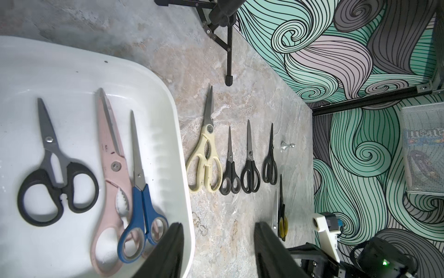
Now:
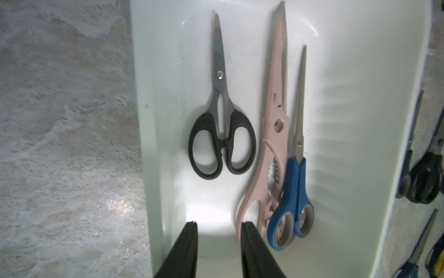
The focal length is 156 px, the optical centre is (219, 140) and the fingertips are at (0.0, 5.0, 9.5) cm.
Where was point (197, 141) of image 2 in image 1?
[30, 195]
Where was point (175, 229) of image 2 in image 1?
out of view
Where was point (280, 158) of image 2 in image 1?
[124, 189]
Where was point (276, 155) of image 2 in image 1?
[120, 188]
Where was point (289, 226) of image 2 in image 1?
[141, 240]
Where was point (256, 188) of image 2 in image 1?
[103, 218]
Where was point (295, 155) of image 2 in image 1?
[137, 184]
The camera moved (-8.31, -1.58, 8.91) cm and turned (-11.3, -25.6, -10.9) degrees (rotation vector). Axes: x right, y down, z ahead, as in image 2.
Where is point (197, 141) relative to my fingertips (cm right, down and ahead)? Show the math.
Match in image 1: (30, 195)
Lens distortion: small
Corrected for the turn = (30, 195) rotated by (11.3, 25.6, 10.9) degrees = (147, 132)
Parallax in x = 147 − 197 = -50 px
Pixels from centre = 147 − 219 = -72 px
Depth = (focal length × move right − pixels from centre × move ahead) ÷ parallax = (156 × (-8.31) − (-72) × 8.91) ÷ (-50) = (-1296.36 − (-641.52)) ÷ (-50) = -654.84 ÷ (-50) = 13.1 cm
Right of the camera = (x − centre x) × depth ÷ focal length = (197 − 219) × 13.1 ÷ 156 = -1.8 cm
Down from the camera = (y − centre y) × depth ÷ focal length = (141 − 140) × 13.1 ÷ 156 = 0.1 cm
Offset = (right, down, depth) − fingertips = (-1.8, 0.1, 13.1) − (0.0, 5.0, 9.5) = (-1.8, -4.9, 3.6) cm
Between the fingers? no
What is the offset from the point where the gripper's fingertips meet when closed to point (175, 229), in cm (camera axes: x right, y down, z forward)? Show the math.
Match in image 1: out of view, so can't triangulate
Depth ≈ 13.0 cm
Right of the camera ≈ -3.7 cm
Down from the camera ≈ 7.0 cm
Offset = (right, down, depth) − fingertips = (-3.7, 7.0, 13.0) − (0.0, 5.0, 9.5) = (-3.7, 2.0, 3.5) cm
Between the fingers? no
